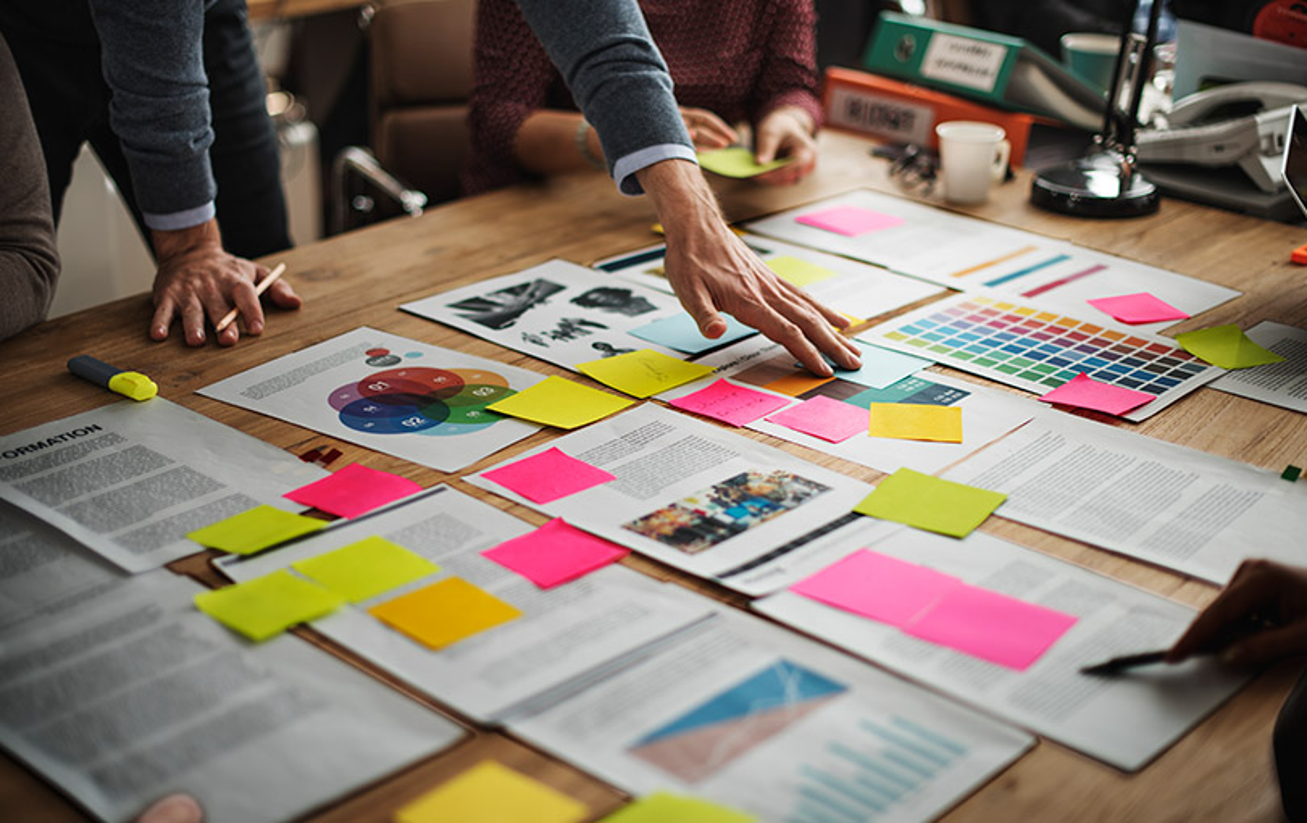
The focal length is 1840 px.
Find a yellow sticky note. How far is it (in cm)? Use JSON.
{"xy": [444, 612], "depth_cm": 114.3}
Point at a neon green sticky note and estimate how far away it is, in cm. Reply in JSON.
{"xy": [268, 604], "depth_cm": 114.6}
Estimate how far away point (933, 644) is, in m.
1.119
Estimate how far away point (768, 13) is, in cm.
220.0
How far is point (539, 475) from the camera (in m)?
1.307
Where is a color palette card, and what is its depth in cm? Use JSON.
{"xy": [1043, 349], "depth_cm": 154.1}
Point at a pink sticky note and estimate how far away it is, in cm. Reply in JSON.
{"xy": [878, 586], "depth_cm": 117.2}
